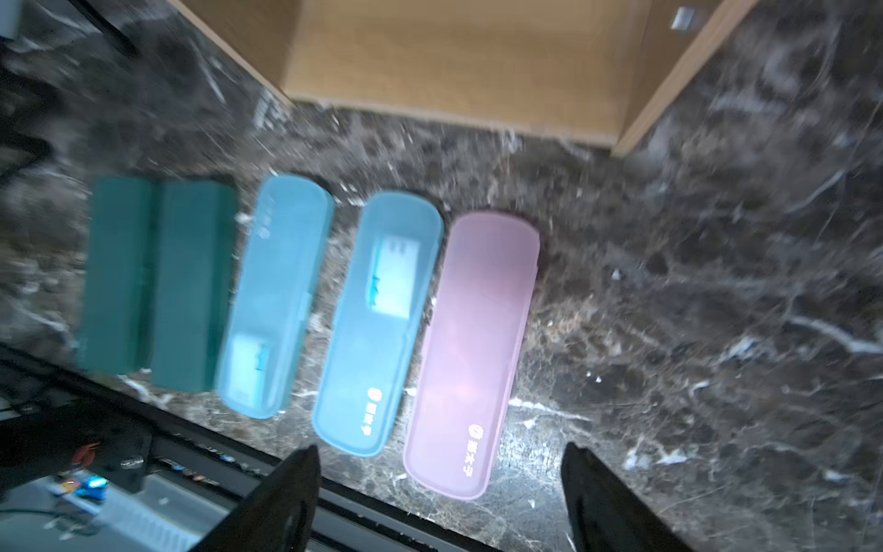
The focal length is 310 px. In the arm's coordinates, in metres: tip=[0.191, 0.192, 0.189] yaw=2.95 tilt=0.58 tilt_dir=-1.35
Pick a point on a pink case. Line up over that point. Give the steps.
Pink case: pixel (470, 353)
Spot straight below the gripper: (491, 357)
Error right in the image ≈ -0.018 m
Error up in the image ≈ 0.003 m
Image right, in the arm's axes = (cos(yaw), sin(yaw)) = (cos(2.95), sin(2.95)) = (-0.982, 0.190)
Image up, in the arm's axes = (-sin(yaw), cos(yaw)) = (-0.190, -0.982)
Move = error right · image right + error up · image up = -0.018 · (-0.982, 0.190) + 0.003 · (-0.190, -0.982) = (0.017, -0.006) m
New position = tip + move = (0.191, 0.192) + (0.017, -0.006) = (0.208, 0.186) m
Distance to move = √(0.017² + (-0.006)²) = 0.018 m
Lined up before moving (within 0.02 m)? 0.018 < 0.02, so yes
